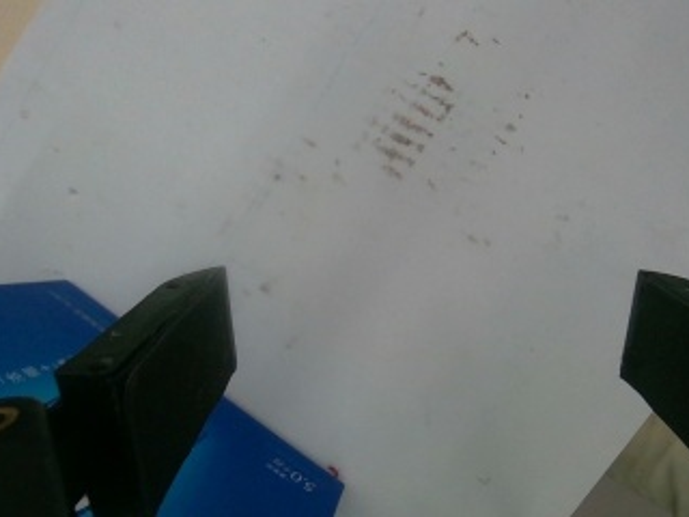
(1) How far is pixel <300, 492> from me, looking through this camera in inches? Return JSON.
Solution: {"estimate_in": 11.8}
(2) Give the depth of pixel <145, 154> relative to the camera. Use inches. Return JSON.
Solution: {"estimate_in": 13.7}
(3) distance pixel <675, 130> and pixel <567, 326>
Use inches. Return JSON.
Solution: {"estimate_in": 5.8}
